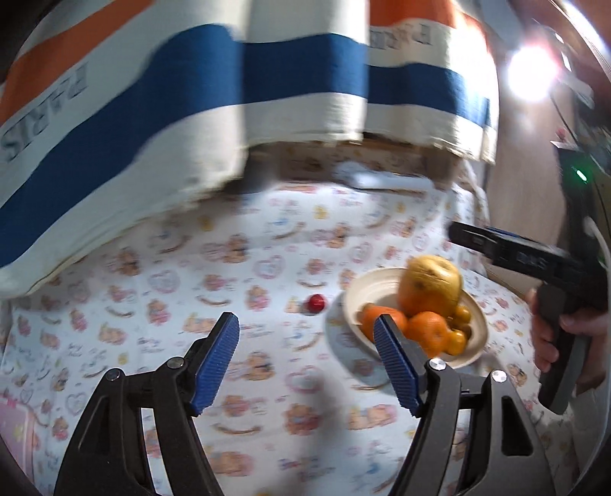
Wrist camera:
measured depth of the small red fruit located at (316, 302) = 28.8 centimetres
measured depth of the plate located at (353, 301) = 28.6 centimetres
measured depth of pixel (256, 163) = 24.1 centimetres
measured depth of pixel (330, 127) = 18.4 centimetres
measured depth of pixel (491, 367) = 18.8 centimetres
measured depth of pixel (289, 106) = 18.3 centimetres
